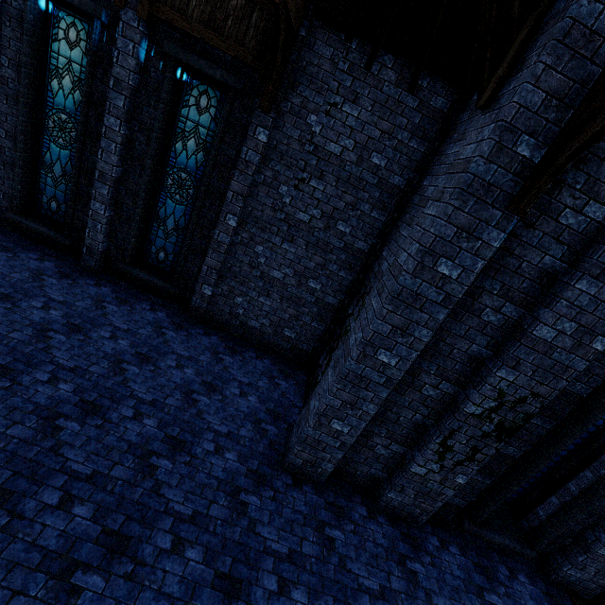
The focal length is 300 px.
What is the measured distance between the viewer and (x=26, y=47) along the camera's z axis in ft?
20.9

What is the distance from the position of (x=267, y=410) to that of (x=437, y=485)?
3469 millimetres

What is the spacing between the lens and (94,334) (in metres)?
6.29

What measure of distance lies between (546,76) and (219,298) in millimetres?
7109

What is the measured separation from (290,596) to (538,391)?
441 centimetres

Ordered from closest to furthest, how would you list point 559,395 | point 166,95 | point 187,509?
point 187,509, point 559,395, point 166,95

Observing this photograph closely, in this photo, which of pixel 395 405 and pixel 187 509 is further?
pixel 395 405

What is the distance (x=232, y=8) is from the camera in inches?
223

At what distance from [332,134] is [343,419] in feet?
18.3

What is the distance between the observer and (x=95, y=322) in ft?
21.6

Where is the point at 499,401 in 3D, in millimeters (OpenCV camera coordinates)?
(2929, 1468, 4496)

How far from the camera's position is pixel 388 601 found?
4.41 m

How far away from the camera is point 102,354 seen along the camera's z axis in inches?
234

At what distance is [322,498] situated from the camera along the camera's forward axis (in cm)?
535

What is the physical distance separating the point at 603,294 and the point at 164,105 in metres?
8.38

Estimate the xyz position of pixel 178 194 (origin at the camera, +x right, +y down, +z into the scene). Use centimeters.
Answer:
(-309, -269, 751)

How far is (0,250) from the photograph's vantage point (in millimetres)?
7258

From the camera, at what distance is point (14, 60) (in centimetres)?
655

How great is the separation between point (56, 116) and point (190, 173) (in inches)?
132

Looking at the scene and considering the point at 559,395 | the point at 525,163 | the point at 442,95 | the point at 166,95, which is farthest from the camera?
the point at 166,95

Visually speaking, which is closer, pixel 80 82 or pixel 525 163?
pixel 525 163

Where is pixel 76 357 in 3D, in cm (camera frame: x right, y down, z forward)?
(-421, 103, 563)
